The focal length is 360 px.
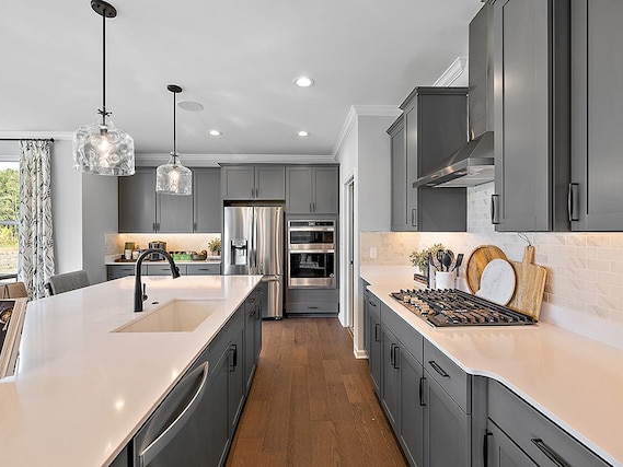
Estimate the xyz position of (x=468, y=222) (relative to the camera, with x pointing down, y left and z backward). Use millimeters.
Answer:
(-84, -1198, -2762)

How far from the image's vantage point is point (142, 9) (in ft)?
6.60

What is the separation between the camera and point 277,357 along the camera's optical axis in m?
3.79

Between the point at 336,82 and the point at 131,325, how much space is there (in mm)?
2404

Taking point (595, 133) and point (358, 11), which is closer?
point (595, 133)

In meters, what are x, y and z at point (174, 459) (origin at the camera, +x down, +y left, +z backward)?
(0.72, 0.43, -1.13)

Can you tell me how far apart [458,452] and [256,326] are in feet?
7.50

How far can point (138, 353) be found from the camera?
1.29 metres

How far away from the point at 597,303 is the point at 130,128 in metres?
4.70

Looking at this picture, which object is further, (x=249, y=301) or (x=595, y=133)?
(x=249, y=301)

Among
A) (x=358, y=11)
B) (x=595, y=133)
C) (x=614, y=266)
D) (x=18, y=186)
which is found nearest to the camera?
(x=595, y=133)

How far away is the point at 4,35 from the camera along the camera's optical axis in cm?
230

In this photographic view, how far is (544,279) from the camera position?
1797 mm

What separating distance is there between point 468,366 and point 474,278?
134 cm

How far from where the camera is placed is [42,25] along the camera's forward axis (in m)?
2.18

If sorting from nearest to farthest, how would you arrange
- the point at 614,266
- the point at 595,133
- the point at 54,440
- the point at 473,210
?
the point at 54,440
the point at 595,133
the point at 614,266
the point at 473,210

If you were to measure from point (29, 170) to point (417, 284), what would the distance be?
481 cm

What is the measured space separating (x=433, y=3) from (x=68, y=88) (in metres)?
3.02

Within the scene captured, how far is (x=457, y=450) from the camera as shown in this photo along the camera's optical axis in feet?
4.39

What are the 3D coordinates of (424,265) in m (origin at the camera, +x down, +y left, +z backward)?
(0.27, -0.96, -3.06)

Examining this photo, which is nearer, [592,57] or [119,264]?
[592,57]

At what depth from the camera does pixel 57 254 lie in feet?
15.2

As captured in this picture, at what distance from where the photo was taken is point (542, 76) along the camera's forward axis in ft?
4.25
